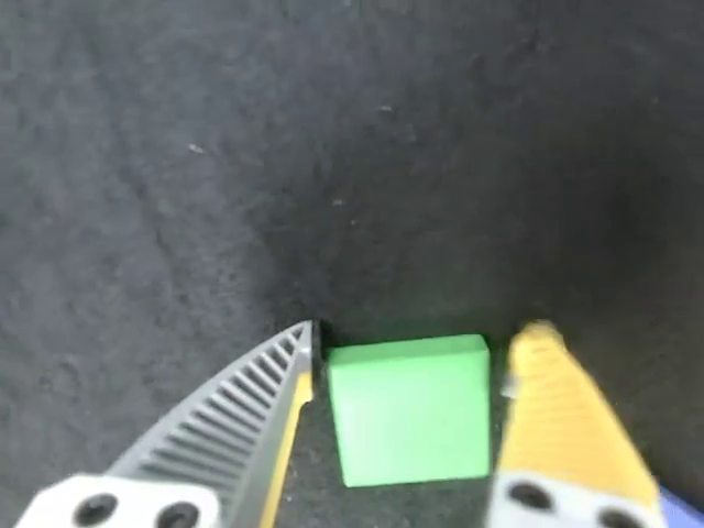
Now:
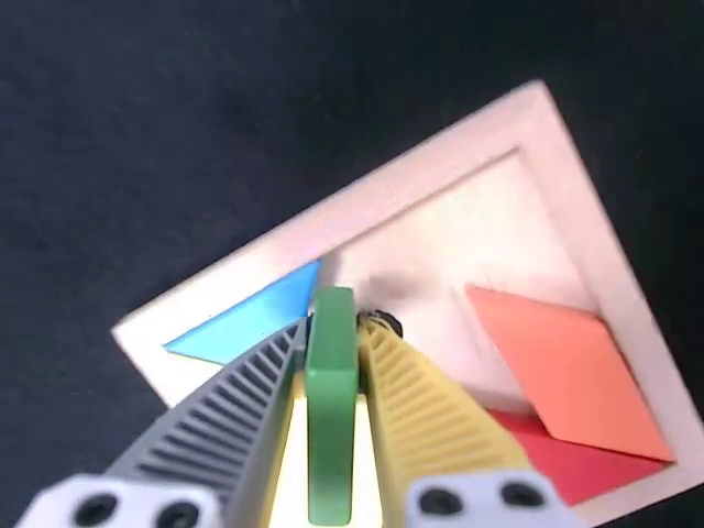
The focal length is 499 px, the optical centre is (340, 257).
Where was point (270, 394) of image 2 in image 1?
on the gripper
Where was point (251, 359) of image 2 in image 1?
on the gripper
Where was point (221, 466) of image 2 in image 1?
on the gripper
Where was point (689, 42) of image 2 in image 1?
out of view
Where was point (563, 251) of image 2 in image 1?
out of view
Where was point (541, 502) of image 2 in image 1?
on the gripper
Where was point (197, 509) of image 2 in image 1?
on the gripper
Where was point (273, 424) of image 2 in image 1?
on the gripper
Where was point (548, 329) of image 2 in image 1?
out of view
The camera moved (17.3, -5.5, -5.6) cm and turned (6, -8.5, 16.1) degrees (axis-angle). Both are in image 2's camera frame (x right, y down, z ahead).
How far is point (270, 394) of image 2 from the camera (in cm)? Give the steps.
Same point in image 1: it moves with the camera, so can't triangulate
Estimated depth ≈ 9.9 cm
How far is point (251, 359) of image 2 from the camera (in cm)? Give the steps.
Same point in image 1: it moves with the camera, so can't triangulate
Estimated depth ≈ 10.7 cm
